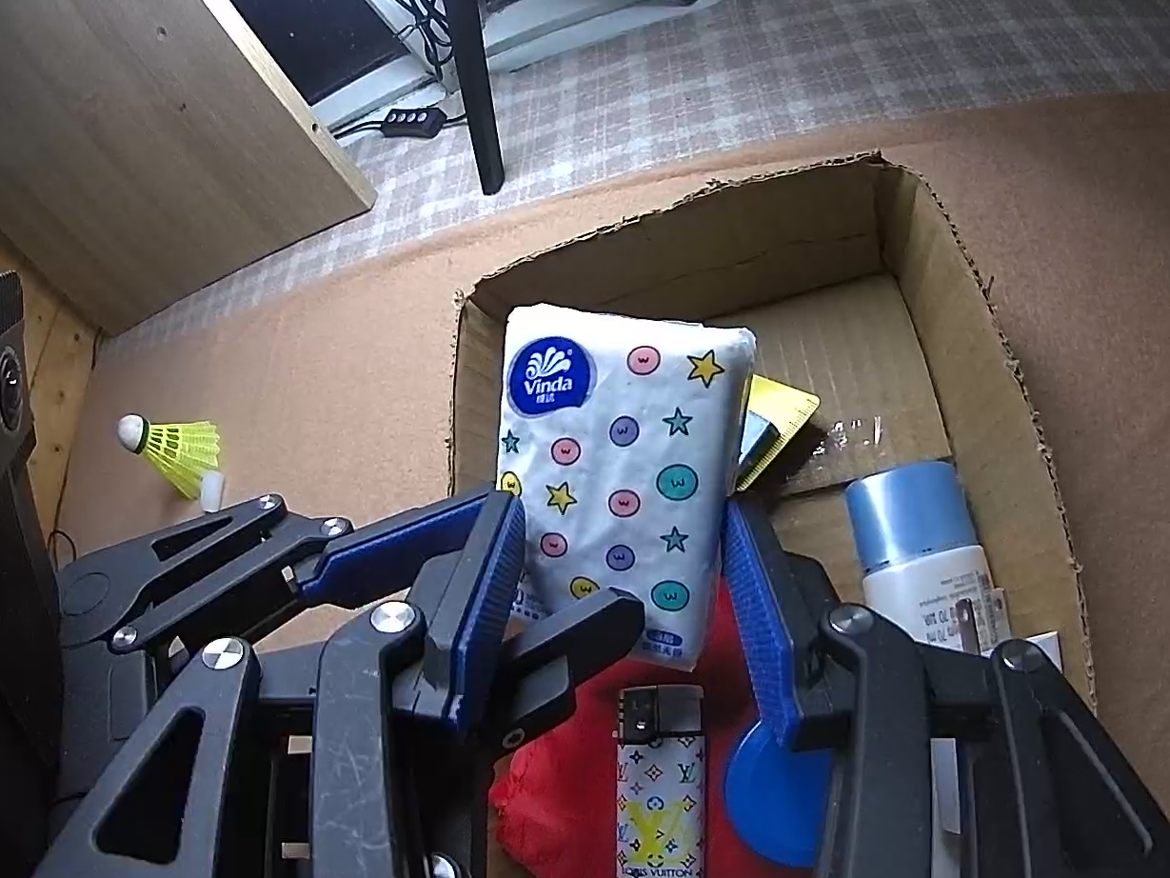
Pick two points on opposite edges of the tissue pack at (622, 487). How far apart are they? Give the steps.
Actual size ≈ 4.8 cm
Opposite edges: (497, 473), (725, 500)
Size in the image = √((725 - 497)² + (500 - 473)²) = 230 px
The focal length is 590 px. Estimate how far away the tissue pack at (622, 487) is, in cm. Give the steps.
Distance = focal length · actual size / size in the image = 590 · 4.8 / 230 = 12.3 cm
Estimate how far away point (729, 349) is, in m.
0.112
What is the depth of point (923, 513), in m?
0.150
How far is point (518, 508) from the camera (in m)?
0.116
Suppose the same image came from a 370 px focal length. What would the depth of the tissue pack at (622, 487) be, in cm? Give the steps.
Distance = focal length · actual size / size in the image = 370 · 4.8 / 230 = 7.7 cm
